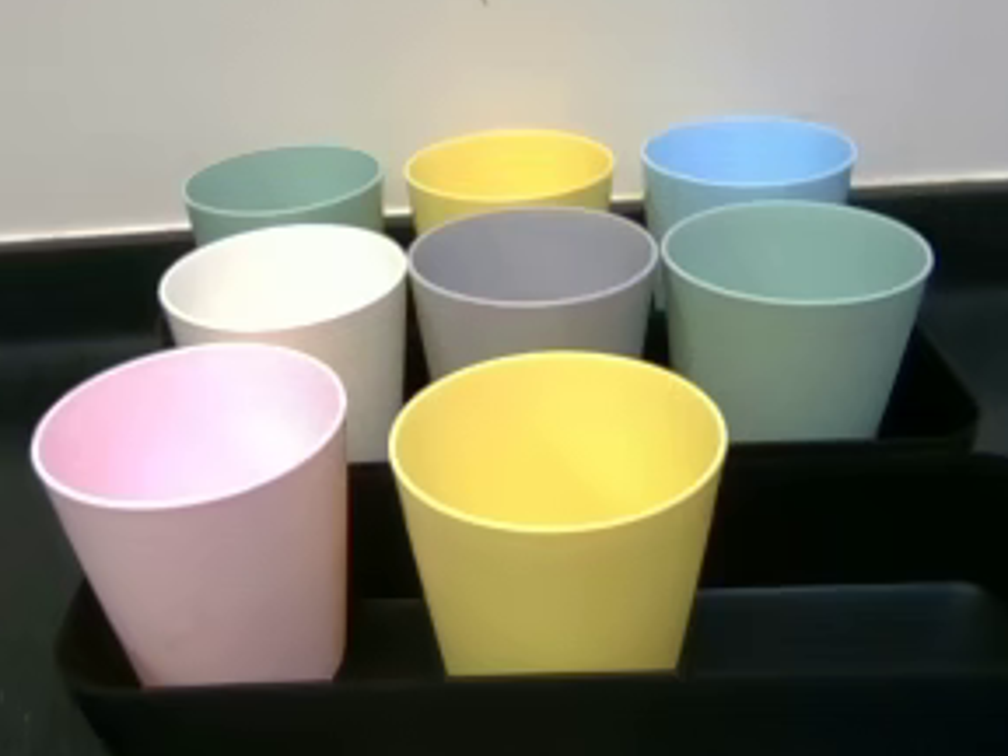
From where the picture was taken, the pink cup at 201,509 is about 0.242m away.
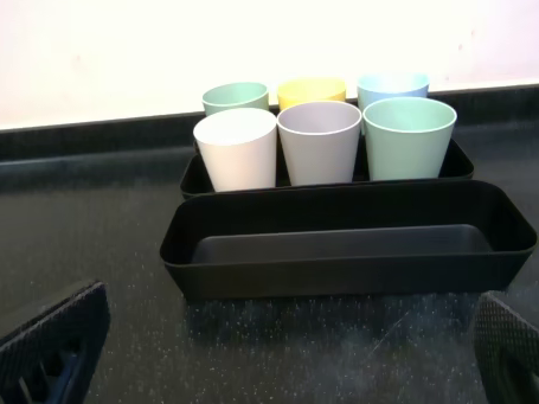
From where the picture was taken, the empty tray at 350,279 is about 0.265m away.
